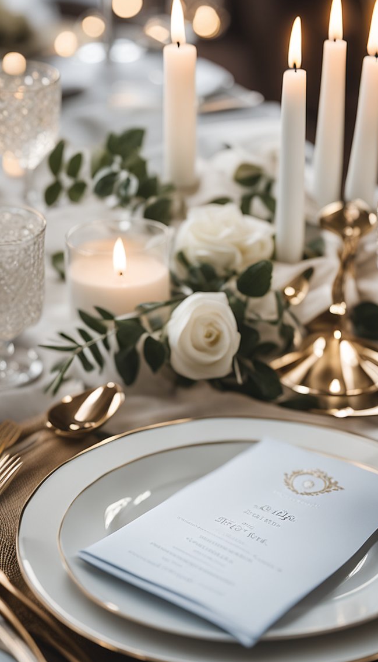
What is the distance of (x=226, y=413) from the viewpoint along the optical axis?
833 mm

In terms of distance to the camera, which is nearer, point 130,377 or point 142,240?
point 130,377

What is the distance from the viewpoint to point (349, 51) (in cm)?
249

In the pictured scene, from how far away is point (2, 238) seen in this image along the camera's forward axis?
3.03 ft

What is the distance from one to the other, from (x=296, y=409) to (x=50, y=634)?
37 centimetres

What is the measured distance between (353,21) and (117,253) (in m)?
1.80

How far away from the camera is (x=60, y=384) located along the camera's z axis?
2.75 feet

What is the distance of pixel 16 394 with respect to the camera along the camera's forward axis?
0.85 m

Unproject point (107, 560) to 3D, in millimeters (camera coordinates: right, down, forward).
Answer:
(-56, 157, 582)

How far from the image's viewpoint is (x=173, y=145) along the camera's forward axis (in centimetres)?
113

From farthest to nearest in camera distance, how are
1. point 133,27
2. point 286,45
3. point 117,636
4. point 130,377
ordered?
point 286,45 → point 133,27 → point 130,377 → point 117,636

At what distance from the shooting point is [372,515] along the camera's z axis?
2.09ft

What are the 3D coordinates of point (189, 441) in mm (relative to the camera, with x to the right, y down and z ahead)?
(0, 97, 748)

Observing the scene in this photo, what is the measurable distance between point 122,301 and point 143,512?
1.02 ft

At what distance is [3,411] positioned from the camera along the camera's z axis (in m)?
0.84

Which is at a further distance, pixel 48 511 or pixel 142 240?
pixel 142 240

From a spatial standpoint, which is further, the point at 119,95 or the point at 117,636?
the point at 119,95

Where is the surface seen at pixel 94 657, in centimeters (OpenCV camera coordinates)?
(-6, 21, 55)

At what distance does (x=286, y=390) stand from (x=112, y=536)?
0.32 metres

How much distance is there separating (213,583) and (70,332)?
47 cm

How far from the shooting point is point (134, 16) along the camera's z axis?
2.40m

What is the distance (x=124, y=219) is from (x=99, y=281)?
12cm

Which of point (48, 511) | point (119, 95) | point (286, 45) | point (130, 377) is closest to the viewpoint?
point (48, 511)
